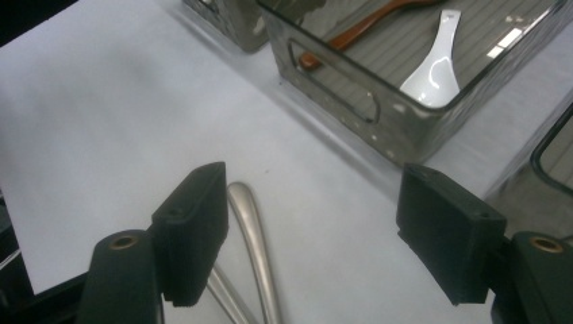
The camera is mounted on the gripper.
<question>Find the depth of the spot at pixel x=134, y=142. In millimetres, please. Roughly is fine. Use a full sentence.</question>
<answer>From where the picture was taken, the spot at pixel x=134, y=142 is about 270 millimeters away.</answer>
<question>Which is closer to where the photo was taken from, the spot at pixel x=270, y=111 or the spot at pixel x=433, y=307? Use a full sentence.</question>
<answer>In the comparison between the spot at pixel x=270, y=111 and the spot at pixel x=433, y=307, the closer to the camera is the spot at pixel x=433, y=307.</answer>
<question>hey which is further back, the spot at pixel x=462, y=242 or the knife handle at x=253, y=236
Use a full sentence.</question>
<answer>From the camera's viewpoint, the farther of the spot at pixel x=462, y=242 and the knife handle at x=253, y=236 is the knife handle at x=253, y=236.</answer>
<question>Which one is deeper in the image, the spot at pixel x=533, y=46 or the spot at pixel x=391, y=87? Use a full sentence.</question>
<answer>Of the spot at pixel x=391, y=87 and the spot at pixel x=533, y=46, the more remote from the camera is the spot at pixel x=533, y=46.</answer>
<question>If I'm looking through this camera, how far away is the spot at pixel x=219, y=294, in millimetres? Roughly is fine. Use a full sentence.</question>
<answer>The camera sees the spot at pixel x=219, y=294 at a depth of 194 millimeters.</answer>
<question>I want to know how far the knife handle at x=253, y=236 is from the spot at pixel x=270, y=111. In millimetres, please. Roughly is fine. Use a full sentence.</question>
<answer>As the crow flies, the knife handle at x=253, y=236 to the spot at pixel x=270, y=111 is 109 millimeters.</answer>
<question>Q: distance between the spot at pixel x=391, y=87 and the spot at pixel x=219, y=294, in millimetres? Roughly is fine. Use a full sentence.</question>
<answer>The vector from the spot at pixel x=391, y=87 to the spot at pixel x=219, y=294 has a length of 166 millimeters.</answer>
